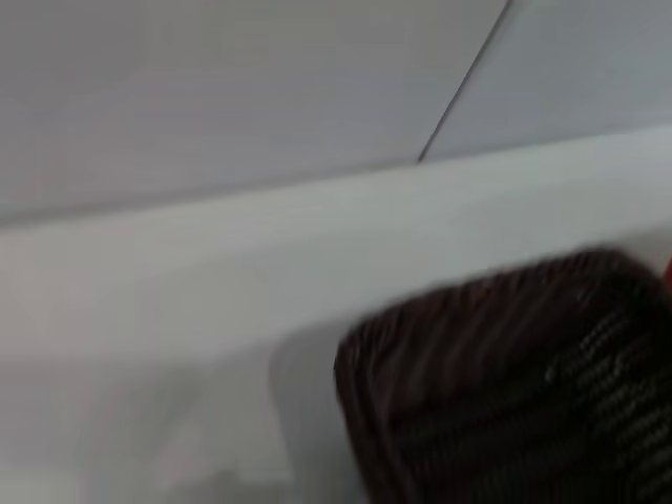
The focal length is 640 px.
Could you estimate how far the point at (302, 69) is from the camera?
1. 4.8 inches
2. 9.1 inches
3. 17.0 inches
3. 17.0 inches

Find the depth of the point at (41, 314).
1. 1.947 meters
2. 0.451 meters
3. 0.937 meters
2. 0.451 meters

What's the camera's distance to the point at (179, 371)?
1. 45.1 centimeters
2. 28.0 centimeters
1. 45.1 centimeters

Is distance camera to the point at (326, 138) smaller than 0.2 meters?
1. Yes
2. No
2. No

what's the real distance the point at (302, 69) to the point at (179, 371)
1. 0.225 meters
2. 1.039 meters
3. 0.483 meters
1. 0.225 meters

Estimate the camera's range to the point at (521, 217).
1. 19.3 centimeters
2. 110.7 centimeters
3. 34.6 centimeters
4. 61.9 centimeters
4. 61.9 centimeters

